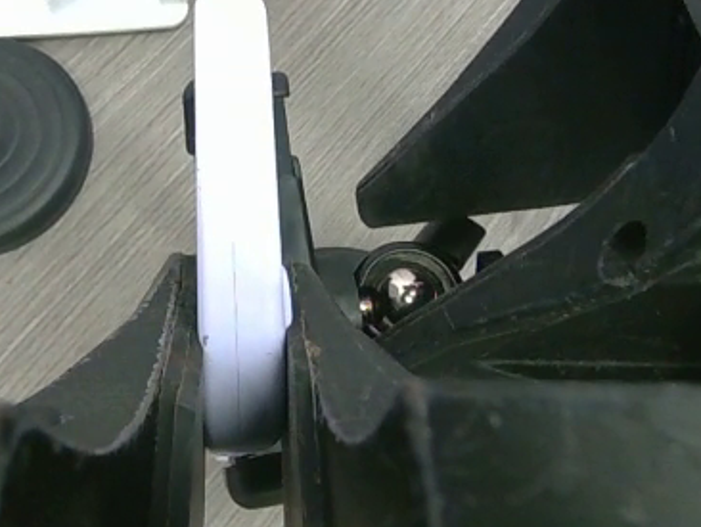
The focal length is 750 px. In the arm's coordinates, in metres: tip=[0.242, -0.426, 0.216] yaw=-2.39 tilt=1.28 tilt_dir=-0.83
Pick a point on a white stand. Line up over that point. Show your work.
White stand: pixel (244, 280)
Spot straight below the gripper: (243, 276)
Error right in the picture ≈ 0.000 m
Error up in the picture ≈ -0.013 m
Picture right, in the arm's axes = (cos(yaw), sin(yaw)) = (cos(-2.39), sin(-2.39)) = (-0.731, -0.683)
Picture up, in the arm's axes = (-sin(yaw), cos(yaw)) = (0.683, -0.731)
Move = error right · picture right + error up · picture up = 0.000 · (-0.731, -0.683) + (-0.013) · (0.683, -0.731) = (-0.009, 0.010) m
New position = tip + move = (0.242, -0.426) + (-0.009, 0.010) = (0.233, -0.416) m
Distance to move = √((-0.009)² + 0.010²) = 0.013 m
Lined up already (within 0.02 m)? 0.013 < 0.02, so yes
